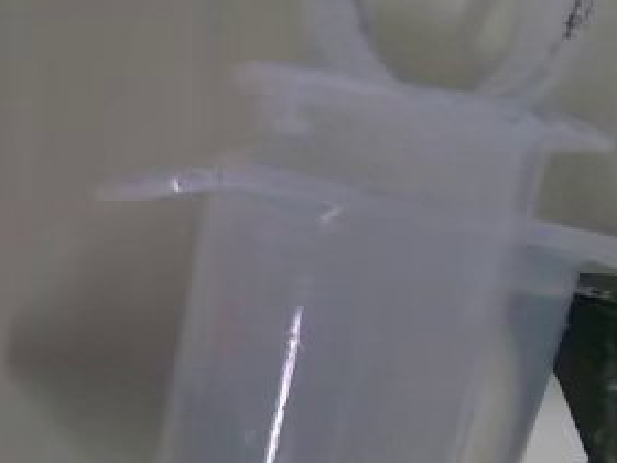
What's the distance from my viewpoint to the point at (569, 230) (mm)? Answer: 90 mm
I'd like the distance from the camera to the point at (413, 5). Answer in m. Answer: 0.099 m
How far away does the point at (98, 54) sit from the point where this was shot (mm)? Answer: 99 mm
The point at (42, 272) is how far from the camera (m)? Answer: 0.100 m
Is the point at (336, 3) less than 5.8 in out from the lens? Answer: yep
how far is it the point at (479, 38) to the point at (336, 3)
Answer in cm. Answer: 1.7 cm
